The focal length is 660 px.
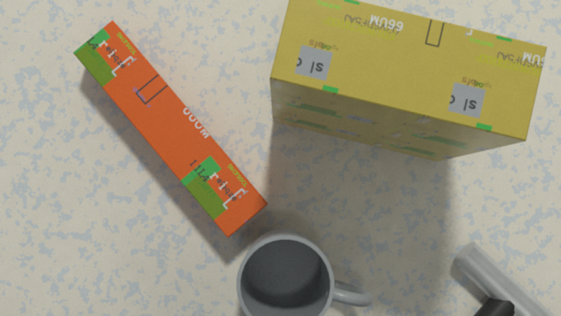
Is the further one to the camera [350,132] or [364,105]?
[350,132]

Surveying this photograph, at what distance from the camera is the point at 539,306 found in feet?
1.846

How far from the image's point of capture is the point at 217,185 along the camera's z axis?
0.551m

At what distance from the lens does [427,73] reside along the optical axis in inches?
14.98

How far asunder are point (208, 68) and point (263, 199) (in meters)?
0.135

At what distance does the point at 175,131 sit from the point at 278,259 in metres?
0.145

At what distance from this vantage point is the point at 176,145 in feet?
1.813

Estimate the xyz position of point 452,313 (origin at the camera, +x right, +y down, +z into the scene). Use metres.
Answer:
(0.153, 0.138, 0.586)

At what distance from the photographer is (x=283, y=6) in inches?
23.70

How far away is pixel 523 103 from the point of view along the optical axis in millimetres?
380

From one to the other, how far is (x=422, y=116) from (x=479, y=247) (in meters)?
0.229

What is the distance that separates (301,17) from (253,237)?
25.9 centimetres

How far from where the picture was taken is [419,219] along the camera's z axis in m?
0.591

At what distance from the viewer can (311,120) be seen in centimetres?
51.9

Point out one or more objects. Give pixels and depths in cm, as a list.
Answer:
- box (170, 128): 55.3 cm
- mug (291, 278): 58.3 cm

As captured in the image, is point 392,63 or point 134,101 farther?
point 134,101

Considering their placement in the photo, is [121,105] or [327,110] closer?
[327,110]

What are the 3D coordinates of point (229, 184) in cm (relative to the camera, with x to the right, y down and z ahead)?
(-4.3, 2.2, 55.1)
